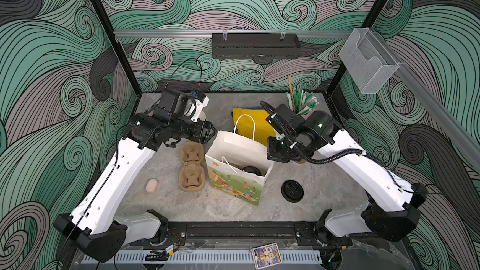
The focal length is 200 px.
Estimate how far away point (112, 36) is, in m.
0.96
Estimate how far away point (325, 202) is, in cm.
82.8
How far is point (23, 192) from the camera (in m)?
0.56
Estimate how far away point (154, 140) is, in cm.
43.8
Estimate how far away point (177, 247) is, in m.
0.71
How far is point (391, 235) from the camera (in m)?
0.42
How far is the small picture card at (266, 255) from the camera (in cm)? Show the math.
Opposite edges: (253, 259), (279, 251)
True size: about 9.7 cm
Apparent size = sqrt((279 - 253)^2 + (259 - 251)^2) = 27 px
Depth = focal length * true size / apparent size = 200 * 9.7 / 27 = 71.9 cm
